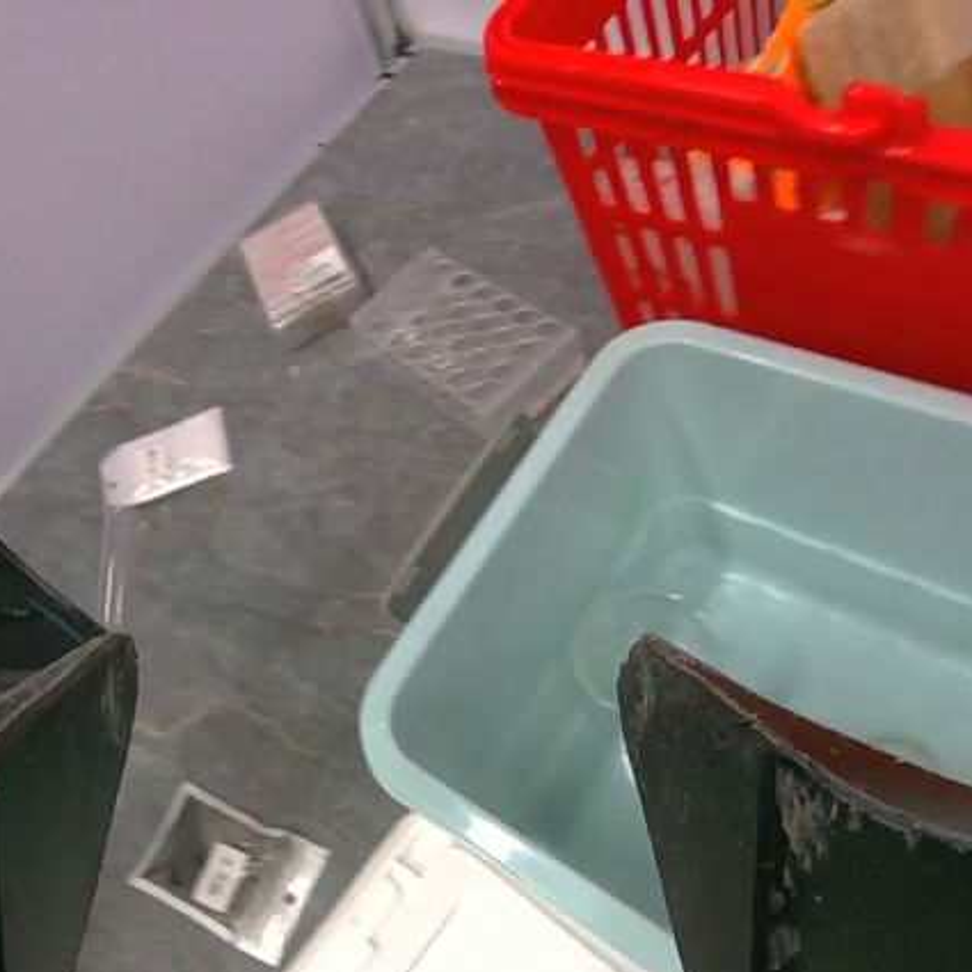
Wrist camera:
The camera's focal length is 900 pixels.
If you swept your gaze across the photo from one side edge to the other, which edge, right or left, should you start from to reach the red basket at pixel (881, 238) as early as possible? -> right
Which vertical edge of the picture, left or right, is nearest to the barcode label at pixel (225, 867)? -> left
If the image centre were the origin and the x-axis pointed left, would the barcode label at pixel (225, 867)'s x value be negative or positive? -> positive
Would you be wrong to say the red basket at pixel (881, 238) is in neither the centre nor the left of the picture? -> no
